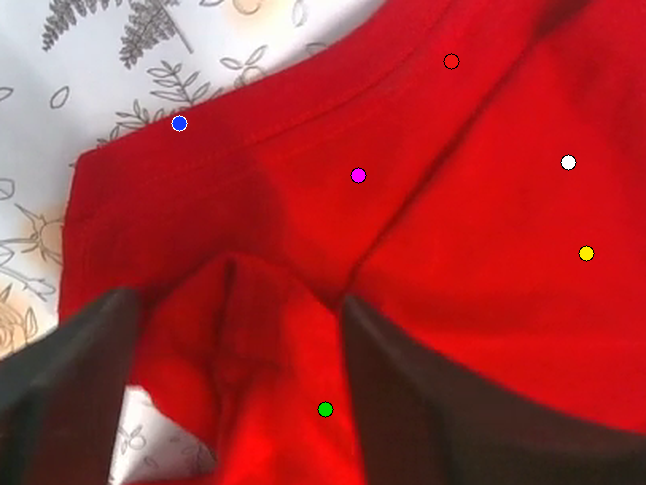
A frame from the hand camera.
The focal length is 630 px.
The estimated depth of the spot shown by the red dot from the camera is 17 cm.
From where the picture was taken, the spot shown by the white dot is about 19 cm away.
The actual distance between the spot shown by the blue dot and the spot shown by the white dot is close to 11 cm.
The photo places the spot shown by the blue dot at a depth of 16 cm.
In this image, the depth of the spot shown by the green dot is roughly 17 cm.
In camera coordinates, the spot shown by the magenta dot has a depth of 18 cm.
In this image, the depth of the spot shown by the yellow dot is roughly 21 cm.
